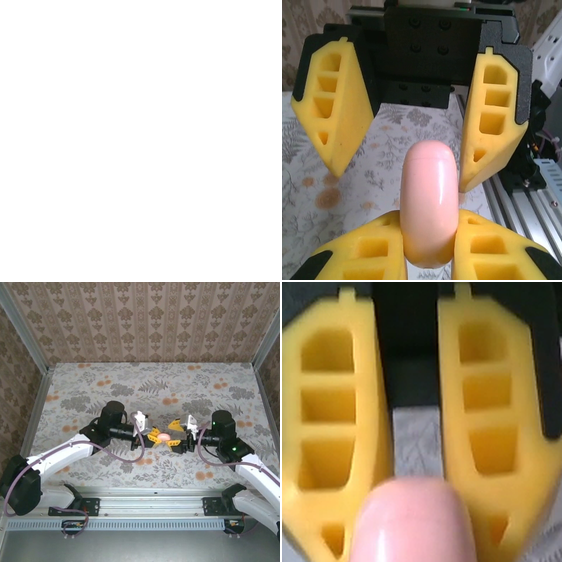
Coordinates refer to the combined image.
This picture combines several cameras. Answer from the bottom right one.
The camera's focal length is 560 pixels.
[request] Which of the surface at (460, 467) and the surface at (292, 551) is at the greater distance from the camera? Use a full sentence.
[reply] Measured from the camera, the farther of the surface at (460, 467) and the surface at (292, 551) is the surface at (292, 551).
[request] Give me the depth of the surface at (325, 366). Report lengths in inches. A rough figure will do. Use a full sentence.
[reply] From the lens, the surface at (325, 366) is about 5 inches away.
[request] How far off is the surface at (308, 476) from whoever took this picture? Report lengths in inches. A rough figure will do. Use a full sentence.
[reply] From the lens, the surface at (308, 476) is about 4 inches away.
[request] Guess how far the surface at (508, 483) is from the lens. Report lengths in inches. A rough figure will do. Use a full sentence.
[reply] Relative to the camera, the surface at (508, 483) sits at a depth of 4 inches.
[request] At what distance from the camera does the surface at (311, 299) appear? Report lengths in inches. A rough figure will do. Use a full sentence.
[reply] Measured from the camera, the surface at (311, 299) is 5 inches away.
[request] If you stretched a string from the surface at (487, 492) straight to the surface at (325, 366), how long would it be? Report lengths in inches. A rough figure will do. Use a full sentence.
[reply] A straight line from the surface at (487, 492) to the surface at (325, 366) would be 2 inches long.
